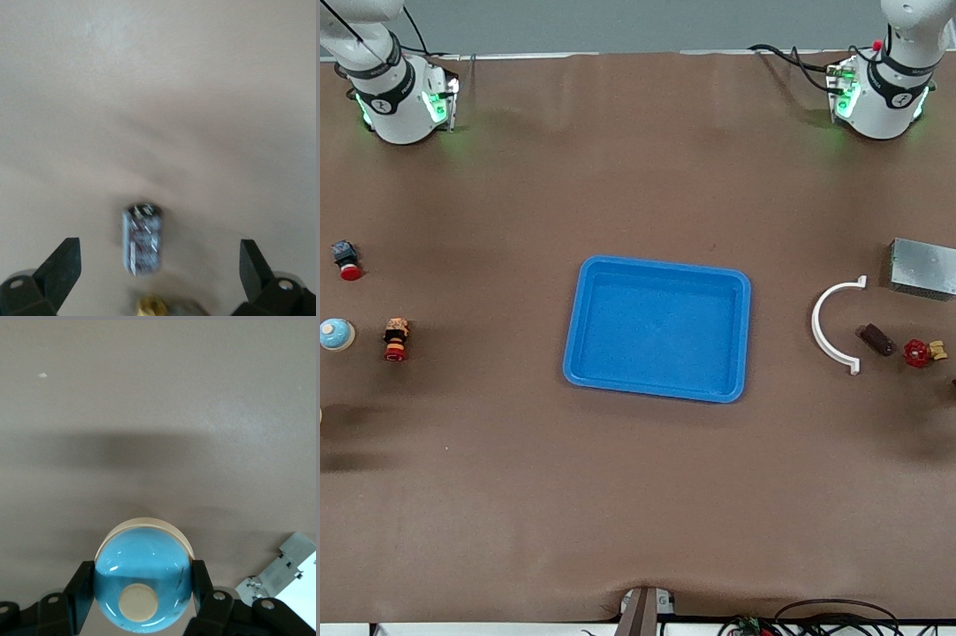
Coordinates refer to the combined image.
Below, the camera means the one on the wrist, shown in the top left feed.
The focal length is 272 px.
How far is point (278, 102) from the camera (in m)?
0.194
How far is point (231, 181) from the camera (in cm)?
21.0
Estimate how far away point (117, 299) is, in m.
0.243
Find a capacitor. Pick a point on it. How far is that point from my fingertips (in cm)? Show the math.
Where the fingertips would meet: at (159, 253), depth ~ 16.4 cm
Capacitor: at (142, 238), depth ~ 20.4 cm
Forward = object depth - fingertip depth = 20.4 - 16.4 = 4.0 cm
Right of the fingertips ~ -1.6 cm
Down from the fingertips ~ 0.4 cm
Distance = sqrt(forward**2 + right**2 + down**2) = sqrt(4.0**2 + (-1.6)**2 + 0.4**2) = 4.3 cm
